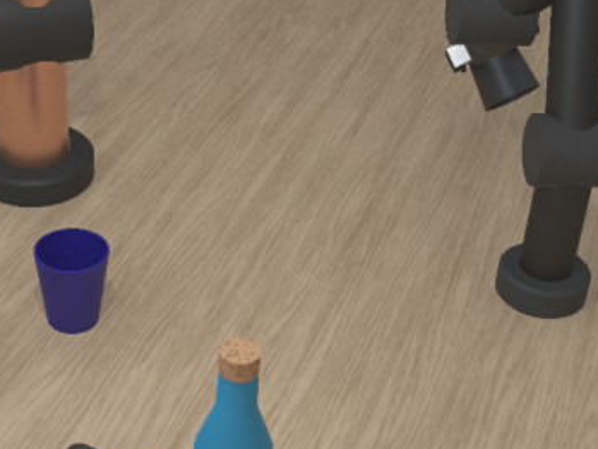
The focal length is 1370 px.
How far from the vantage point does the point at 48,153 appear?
4.930ft

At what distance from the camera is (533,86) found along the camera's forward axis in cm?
166.2

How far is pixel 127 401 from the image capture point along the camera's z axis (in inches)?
49.66

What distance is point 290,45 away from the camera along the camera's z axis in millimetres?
1866

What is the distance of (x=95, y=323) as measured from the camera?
4.407 ft

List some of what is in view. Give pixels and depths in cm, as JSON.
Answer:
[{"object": "cup", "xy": [72, 290], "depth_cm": 129.4}]

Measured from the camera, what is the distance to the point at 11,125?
1.477 m

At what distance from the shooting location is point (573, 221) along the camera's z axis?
1.366 m

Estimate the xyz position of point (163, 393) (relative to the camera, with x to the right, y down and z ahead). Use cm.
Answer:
(-12.6, 15.7, 127.5)

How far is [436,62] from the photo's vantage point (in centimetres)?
185.5

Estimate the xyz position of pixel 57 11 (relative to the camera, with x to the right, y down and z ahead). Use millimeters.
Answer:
(-249, -220, 1405)
